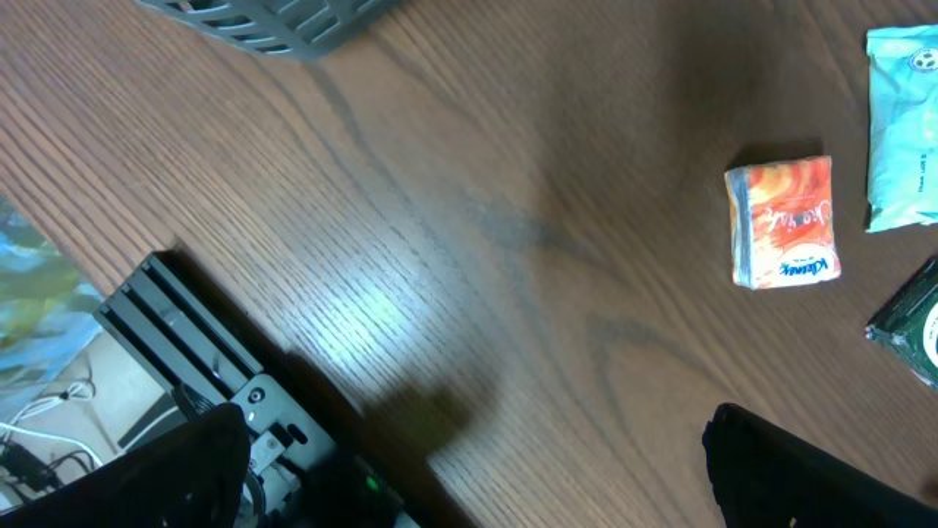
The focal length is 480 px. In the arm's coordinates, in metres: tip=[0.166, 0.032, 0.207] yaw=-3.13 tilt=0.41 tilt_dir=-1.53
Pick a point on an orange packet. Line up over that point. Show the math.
Orange packet: pixel (780, 191)
Going straight down, the gripper lands at: (475, 299)
Error right in the image ≈ 0.173 m
Error up in the image ≈ 0.068 m
Image right, in the arm's axes = (cos(yaw), sin(yaw)) = (cos(-3.13), sin(-3.13)) = (-1.000, -0.012)
Image up, in the arm's axes = (-sin(yaw), cos(yaw)) = (0.012, -1.000)
Move = error right × image right + error up × image up = 0.173 × (-1.000, -0.012) + 0.068 × (0.012, -1.000) = (-0.172, -0.070) m
Goal = tip + move = (0.166, 0.032) + (-0.172, -0.070) = (-0.006, -0.038) m
Length of the move = √((-0.172)² + (-0.070)²) = 0.186 m
Lined up before moving (within 0.02 m)? 0.186 ≥ 0.02, so no
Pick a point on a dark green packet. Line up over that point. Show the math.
Dark green packet: pixel (903, 323)
Going straight down, the gripper lands at: (475, 299)
Error right in the image ≈ 0.261 m
Error up in the image ≈ -0.009 m
Image right, in the arm's axes = (cos(yaw), sin(yaw)) = (cos(-3.13), sin(-3.13)) = (-1.000, -0.012)
Image up, in the arm's axes = (-sin(yaw), cos(yaw)) = (0.012, -1.000)
Move = error right × image right + error up × image up = 0.261 × (-1.000, -0.012) + (-0.009) × (0.012, -1.000) = (-0.261, 0.006) m
Goal = tip + move = (0.166, 0.032) + (-0.261, 0.006) = (-0.095, 0.038) m
Length of the move = √((-0.261)² + 0.006²) = 0.261 m
Lined up before moving (within 0.02 m)? 0.261 ≥ 0.02, so no
